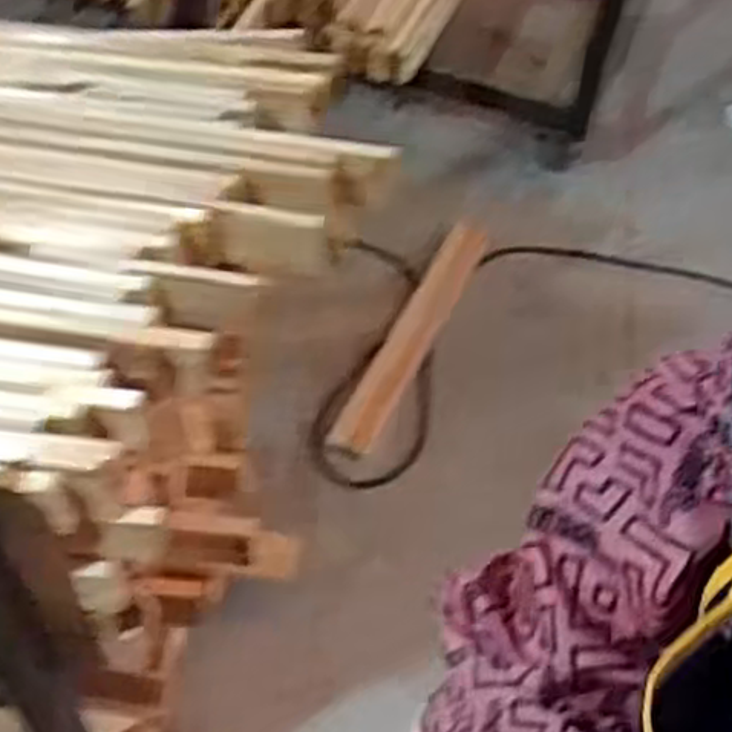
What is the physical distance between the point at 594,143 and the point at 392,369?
61.8 centimetres

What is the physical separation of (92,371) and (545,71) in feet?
4.250

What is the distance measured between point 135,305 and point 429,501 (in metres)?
0.843

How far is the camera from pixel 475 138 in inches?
79.89

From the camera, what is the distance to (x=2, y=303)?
2.761 ft

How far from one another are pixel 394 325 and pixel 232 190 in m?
0.850

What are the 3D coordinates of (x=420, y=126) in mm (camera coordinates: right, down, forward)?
(97, -428, 1981)

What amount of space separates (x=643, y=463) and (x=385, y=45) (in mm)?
1510

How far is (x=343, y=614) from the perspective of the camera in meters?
1.540

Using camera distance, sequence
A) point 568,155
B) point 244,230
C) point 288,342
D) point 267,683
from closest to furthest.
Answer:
1. point 244,230
2. point 267,683
3. point 288,342
4. point 568,155

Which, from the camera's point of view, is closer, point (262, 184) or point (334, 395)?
point (262, 184)

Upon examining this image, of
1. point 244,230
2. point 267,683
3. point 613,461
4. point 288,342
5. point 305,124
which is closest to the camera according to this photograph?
point 613,461

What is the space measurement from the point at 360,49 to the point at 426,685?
3.319 feet

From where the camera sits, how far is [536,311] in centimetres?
178.3

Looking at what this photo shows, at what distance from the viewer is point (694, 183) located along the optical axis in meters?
1.955

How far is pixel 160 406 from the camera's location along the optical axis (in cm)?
85.8

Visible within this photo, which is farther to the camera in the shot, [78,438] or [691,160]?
[691,160]

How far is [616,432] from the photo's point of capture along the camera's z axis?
0.455 metres

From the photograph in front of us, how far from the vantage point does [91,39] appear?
3.701 feet

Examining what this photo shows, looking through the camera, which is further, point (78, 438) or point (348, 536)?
point (348, 536)

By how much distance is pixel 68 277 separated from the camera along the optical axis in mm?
855

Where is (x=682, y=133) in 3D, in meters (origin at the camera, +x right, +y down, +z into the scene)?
(0.572, -0.419, 1.987)

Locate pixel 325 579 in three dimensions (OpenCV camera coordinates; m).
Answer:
(-0.055, 0.293, 1.539)
